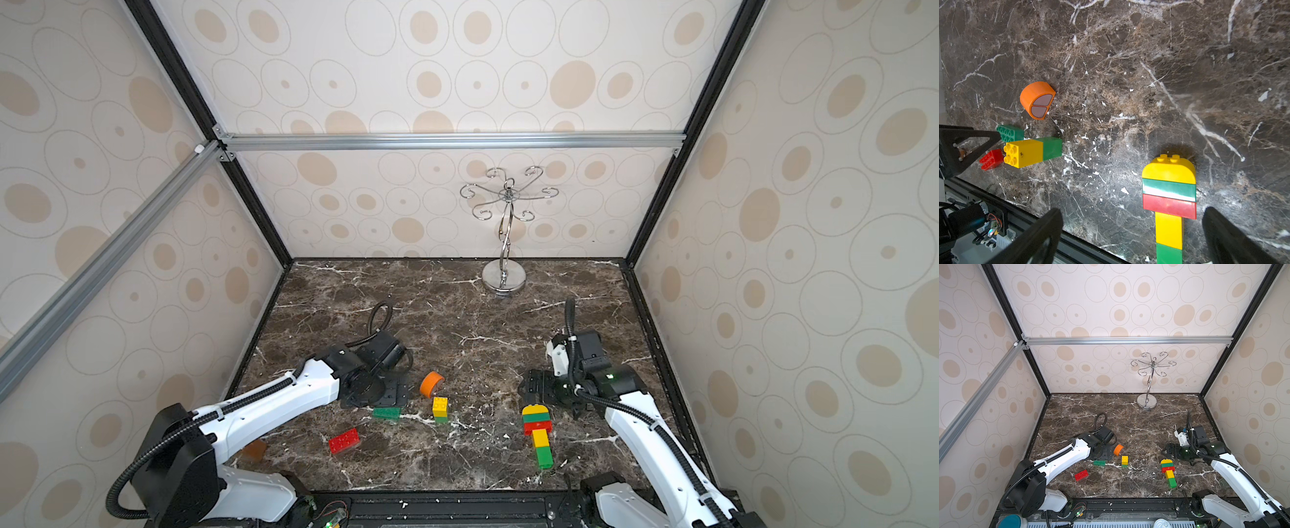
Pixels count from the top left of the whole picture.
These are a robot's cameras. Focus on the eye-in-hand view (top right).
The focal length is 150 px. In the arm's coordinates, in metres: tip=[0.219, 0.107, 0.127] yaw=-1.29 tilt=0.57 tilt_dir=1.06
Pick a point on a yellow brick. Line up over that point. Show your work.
Yellow brick: at (1023, 153)
Going straight down, the gripper lands at: (1164, 172)
Error right in the picture ~ -0.205 m
Error up in the picture ~ 0.010 m
Picture right, in the arm's axes = (cos(yaw), sin(yaw)) = (cos(-1.29), sin(-1.29)) = (0.277, -0.961)
Picture up, in the arm's axes = (-sin(yaw), cos(yaw)) = (0.961, 0.277)
Move = error right * picture right + error up * picture up = -0.205 * (0.277, -0.961) + 0.010 * (0.961, 0.277) = (-0.047, 0.200) m
Goal = tip + move = (0.219, 0.107) + (-0.047, 0.200) = (0.172, 0.307) m
Distance to move = sqrt((-0.047)**2 + 0.200**2) = 0.205 m
Lined up already (within 0.02 m)? 0.205 >= 0.02, so no
